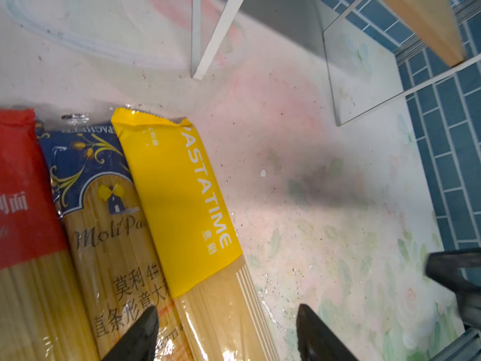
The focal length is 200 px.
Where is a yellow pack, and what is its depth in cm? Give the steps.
Position in the image: (178, 189)
Opposite edges: (142, 204), (215, 179)
Size in pixels = √((215 − 142)² + (204 − 179)²) = 77 px
Physical size ≈ 7.5 cm
Distance = focal length × physical size / size in pixels = 200 × 7.5 / 77 = 19.5 cm
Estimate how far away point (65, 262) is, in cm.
14.1
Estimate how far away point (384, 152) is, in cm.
45.3
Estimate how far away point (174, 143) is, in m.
0.195
